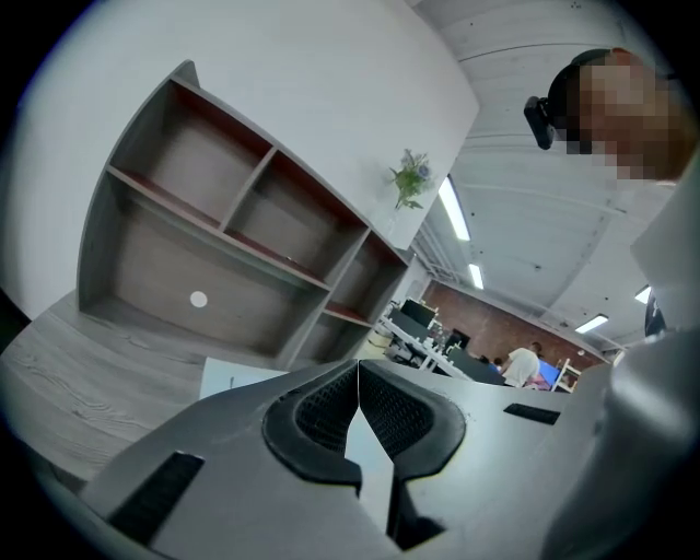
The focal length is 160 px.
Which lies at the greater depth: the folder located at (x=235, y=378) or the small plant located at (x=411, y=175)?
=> The small plant.
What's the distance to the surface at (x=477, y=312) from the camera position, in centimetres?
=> 450.5 centimetres.
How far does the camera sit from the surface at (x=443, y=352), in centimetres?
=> 230.9 centimetres.
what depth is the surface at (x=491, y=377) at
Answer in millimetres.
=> 1555 millimetres.
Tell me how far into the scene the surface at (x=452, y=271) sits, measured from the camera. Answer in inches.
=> 166.7 inches.
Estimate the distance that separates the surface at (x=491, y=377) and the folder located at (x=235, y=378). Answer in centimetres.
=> 260.0 centimetres.
